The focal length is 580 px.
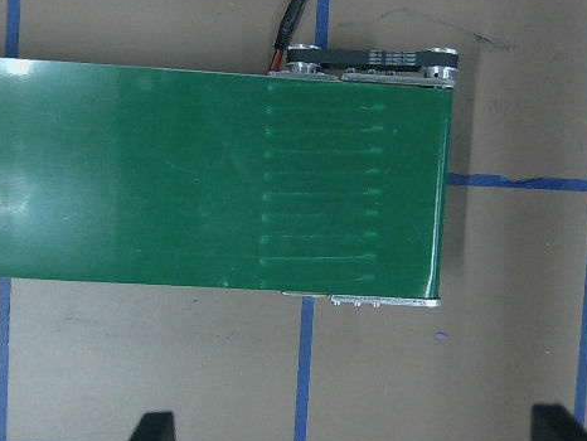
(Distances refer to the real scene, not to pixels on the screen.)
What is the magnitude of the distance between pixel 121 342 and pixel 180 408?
7.3 cm

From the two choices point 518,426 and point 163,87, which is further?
point 518,426

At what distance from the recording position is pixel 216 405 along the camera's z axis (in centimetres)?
48.7

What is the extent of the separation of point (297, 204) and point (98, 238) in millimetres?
140

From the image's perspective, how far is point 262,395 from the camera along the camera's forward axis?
0.487 m

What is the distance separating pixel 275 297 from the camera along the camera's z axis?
48.0 centimetres

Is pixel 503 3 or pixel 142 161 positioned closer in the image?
pixel 142 161

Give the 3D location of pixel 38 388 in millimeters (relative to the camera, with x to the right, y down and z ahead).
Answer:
(-207, 136, 481)

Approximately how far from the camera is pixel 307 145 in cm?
40.5

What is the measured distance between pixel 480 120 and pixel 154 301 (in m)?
0.305

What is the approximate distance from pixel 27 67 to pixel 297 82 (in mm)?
184

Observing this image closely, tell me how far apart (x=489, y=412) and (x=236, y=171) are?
11.76 inches

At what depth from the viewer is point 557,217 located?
18.98 inches

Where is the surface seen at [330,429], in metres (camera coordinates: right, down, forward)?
(0.031, 0.174, 0.492)

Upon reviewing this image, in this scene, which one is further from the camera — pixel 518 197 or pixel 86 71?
pixel 518 197

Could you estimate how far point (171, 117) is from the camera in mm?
401

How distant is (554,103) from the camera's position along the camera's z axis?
1.553 ft

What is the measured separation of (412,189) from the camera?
0.410 metres

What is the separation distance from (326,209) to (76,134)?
0.591ft

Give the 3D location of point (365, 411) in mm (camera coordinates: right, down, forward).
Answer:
(61, 160, 491)

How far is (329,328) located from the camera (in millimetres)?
484
